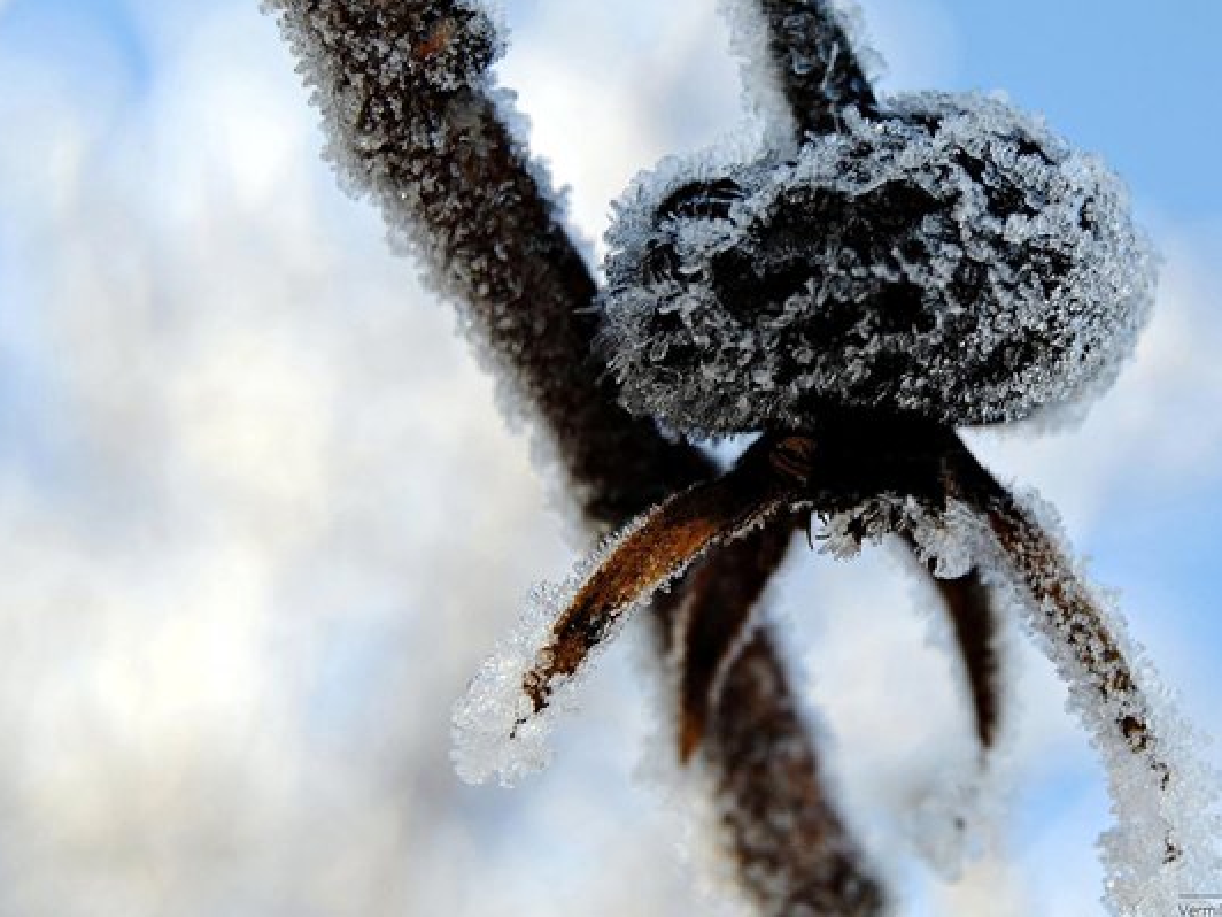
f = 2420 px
Is the dried sepal at column 1103, row 702 less than 5 cm away from where the picture was taken?
No
So how far away from us is the curved dried sepal at column 1066, row 621 in this picture (centimeters)?
6.6 cm
Estimate the camera's range to the spot at pixel column 1101, row 637. I need it in centimeters.
6.6 cm
How far does the camera sit from the spot at pixel column 563, row 361 (centimeters)?
7.1 cm
Looking at this photo, what's the depth of the spot at pixel column 834, row 60 (centimeters)?
6.5 cm
